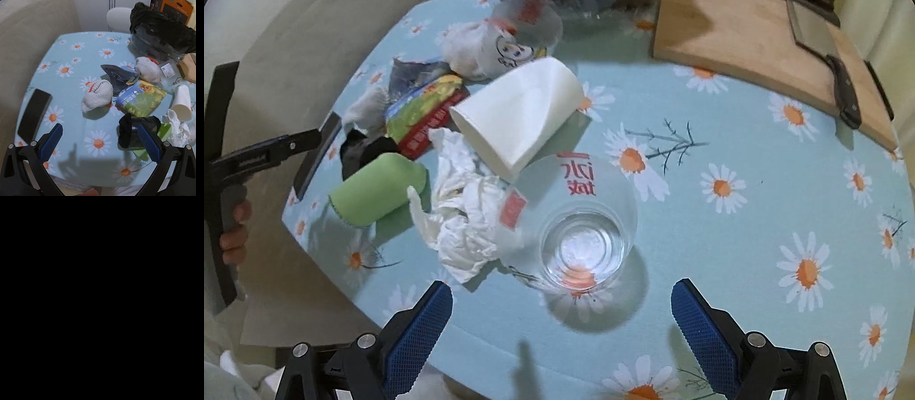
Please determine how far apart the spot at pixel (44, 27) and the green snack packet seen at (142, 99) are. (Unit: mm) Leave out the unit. 513
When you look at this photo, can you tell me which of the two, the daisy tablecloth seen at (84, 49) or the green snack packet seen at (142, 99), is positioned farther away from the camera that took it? daisy tablecloth
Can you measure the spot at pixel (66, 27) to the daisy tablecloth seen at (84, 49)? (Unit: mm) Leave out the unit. 412
